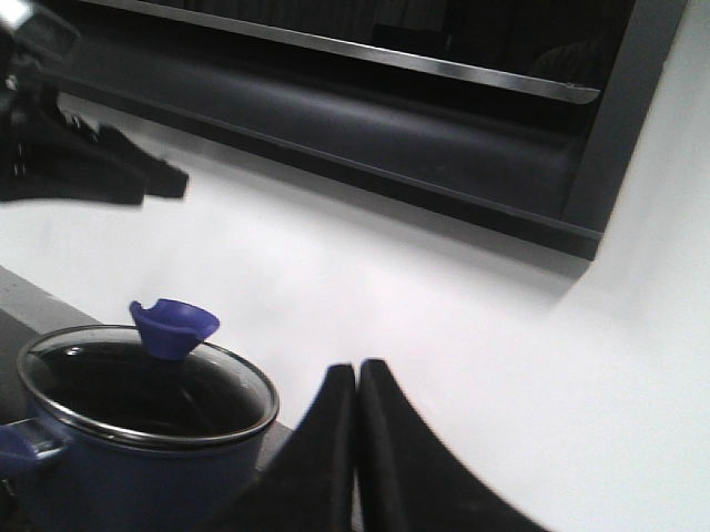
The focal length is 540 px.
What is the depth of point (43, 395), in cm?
31.7
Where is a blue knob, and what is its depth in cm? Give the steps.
Position in the image: (173, 326)
Opposite edges: (138, 330), (216, 330)
Size in pixels = 216 - 138 = 78 px
Physical size ~ 5.1 cm
Depth = focal length * physical size / size in pixels = 540 * 5.1 / 78 = 35.3 cm
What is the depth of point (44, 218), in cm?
83.5
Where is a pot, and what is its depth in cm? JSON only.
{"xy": [133, 477], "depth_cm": 31.0}
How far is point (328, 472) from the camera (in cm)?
7.2
